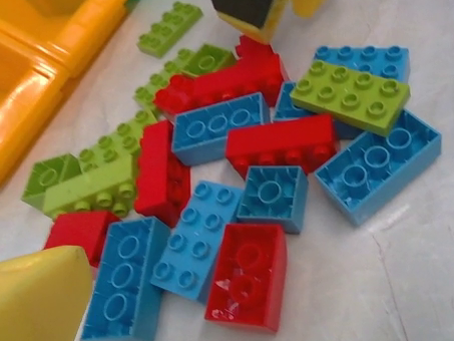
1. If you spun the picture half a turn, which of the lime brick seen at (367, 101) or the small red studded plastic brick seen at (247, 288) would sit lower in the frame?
the lime brick
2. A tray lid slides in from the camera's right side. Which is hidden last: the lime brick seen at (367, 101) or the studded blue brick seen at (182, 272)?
the studded blue brick
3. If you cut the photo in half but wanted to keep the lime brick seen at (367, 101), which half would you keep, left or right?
right
